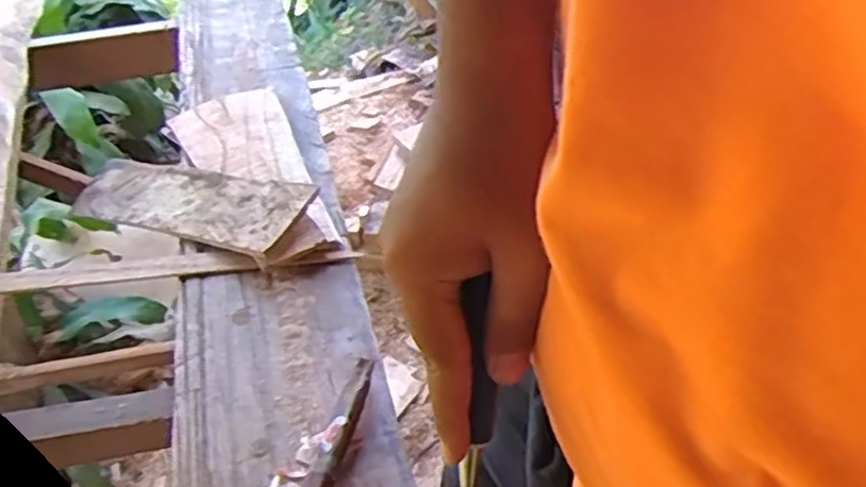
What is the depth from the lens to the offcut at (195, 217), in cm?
76.2
